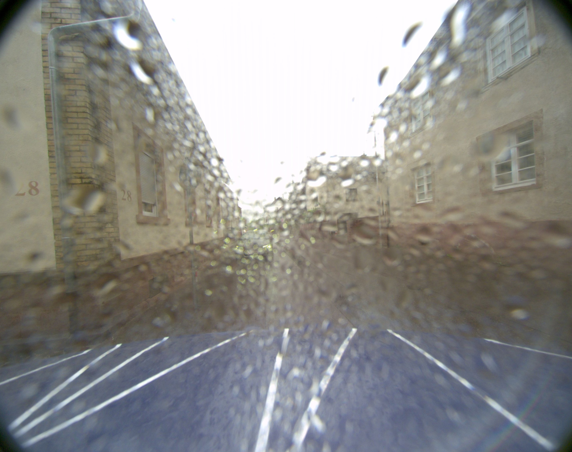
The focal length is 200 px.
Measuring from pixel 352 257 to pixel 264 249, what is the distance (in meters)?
4.00

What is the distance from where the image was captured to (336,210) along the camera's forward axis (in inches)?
818

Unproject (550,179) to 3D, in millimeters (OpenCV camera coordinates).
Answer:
(5729, -1065, 4372)

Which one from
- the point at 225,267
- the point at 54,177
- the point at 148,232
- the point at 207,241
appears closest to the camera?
the point at 54,177

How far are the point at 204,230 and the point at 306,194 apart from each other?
2063cm

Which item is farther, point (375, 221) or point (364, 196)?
point (364, 196)

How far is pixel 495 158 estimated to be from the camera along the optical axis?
5531 millimetres

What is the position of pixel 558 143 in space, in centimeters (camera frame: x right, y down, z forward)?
(572, -178, 424)

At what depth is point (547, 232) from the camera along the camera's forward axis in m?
4.42

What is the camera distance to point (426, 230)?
25.5ft

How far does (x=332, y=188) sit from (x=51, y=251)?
20131 millimetres

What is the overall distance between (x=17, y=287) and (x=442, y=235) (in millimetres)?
10126

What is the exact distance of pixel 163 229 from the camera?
17.1 ft

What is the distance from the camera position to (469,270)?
5.85 metres

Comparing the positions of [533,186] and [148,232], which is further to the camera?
[533,186]

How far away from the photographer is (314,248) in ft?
43.8

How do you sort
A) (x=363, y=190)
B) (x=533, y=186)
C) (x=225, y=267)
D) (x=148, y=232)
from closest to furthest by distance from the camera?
(x=148, y=232) < (x=533, y=186) < (x=225, y=267) < (x=363, y=190)

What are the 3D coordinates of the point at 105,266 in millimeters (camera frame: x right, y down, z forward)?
(-2865, 610, 3173)

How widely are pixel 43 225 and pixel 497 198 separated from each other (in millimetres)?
9445

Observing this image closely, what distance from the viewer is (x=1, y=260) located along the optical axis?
8.92ft

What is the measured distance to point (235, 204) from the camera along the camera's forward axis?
87.9 ft

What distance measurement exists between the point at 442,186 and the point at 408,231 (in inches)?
93.9

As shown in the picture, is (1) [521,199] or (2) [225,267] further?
(2) [225,267]
